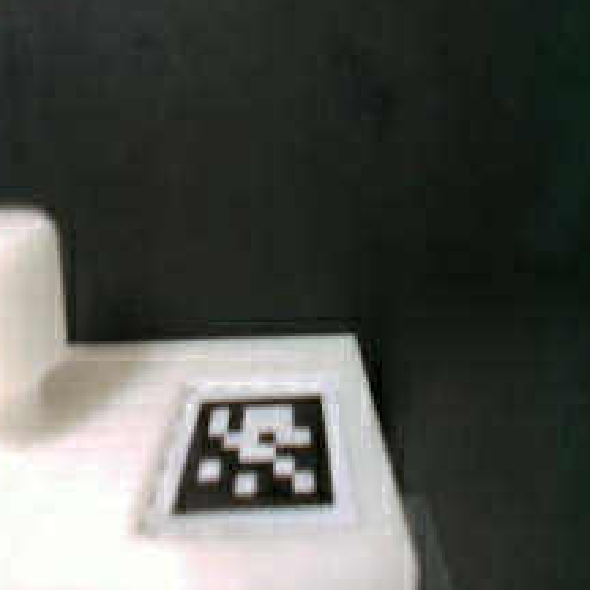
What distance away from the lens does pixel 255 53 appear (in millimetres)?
81

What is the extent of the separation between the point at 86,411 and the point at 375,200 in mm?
56

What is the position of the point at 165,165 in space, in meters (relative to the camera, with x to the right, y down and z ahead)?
(-0.025, -0.014, 0.085)

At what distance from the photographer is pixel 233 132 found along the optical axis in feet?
0.274

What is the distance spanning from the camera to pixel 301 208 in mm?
86

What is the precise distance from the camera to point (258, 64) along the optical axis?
0.081m

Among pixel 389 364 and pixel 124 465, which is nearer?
pixel 124 465

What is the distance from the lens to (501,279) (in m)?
0.088

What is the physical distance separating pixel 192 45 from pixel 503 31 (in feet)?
0.190

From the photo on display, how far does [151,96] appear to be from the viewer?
3.25 inches

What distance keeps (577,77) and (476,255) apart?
1.02 inches

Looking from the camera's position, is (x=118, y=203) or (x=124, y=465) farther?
(x=118, y=203)

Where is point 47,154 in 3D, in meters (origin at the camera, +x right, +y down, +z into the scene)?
(-0.048, -0.015, 0.084)

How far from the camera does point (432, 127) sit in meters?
0.083

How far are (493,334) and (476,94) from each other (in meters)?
0.028

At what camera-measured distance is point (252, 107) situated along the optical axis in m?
0.083

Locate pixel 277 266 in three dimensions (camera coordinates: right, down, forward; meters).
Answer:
(-0.004, -0.003, 0.088)

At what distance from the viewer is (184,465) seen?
0.200ft

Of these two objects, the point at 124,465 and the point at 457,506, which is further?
the point at 457,506
